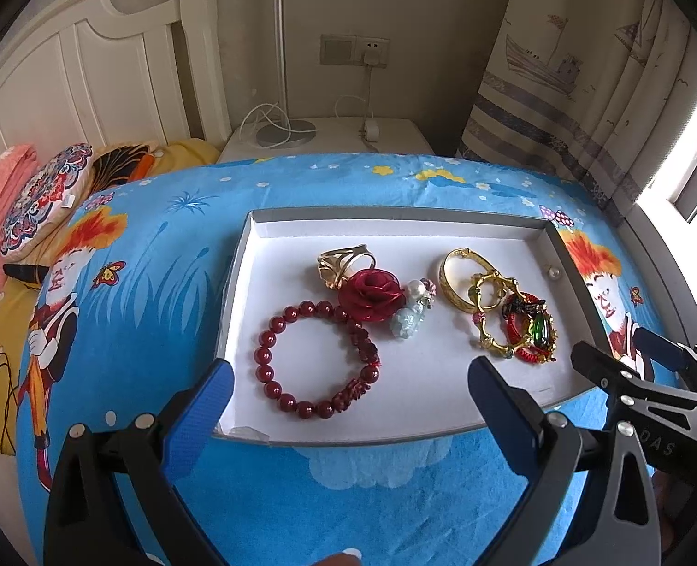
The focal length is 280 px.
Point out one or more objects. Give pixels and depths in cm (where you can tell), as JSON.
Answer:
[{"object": "blue cartoon-print bedsheet", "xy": [375, 490], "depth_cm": 13.6}, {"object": "gold leaf-shaped ring", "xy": [345, 262]}, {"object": "shallow white cardboard tray", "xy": [398, 216], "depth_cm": 23.2}, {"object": "dark red beaded bracelet", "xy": [318, 354]}]

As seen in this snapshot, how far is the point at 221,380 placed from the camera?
0.092 metres

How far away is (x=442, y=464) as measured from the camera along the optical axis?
0.145 meters

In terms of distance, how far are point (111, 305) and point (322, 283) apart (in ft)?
0.648

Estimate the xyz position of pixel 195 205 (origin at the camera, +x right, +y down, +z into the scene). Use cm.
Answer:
(-15.5, -7.9, 25.2)

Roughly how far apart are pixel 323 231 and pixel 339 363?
0.368 feet

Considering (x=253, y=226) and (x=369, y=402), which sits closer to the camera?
(x=369, y=402)

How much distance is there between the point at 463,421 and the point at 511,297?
0.357ft

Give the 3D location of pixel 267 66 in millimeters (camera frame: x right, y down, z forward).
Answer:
(-212, -562, 558)

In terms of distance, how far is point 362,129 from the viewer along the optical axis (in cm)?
63.0

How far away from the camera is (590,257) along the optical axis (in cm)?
25.7

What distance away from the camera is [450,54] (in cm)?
54.9

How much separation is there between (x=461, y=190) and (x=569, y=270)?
0.487ft

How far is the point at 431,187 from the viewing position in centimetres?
28.7

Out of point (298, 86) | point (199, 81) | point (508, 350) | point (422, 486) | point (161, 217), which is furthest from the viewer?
point (298, 86)

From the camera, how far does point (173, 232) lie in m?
0.234

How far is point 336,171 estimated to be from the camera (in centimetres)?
29.1

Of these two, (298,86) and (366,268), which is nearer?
(366,268)
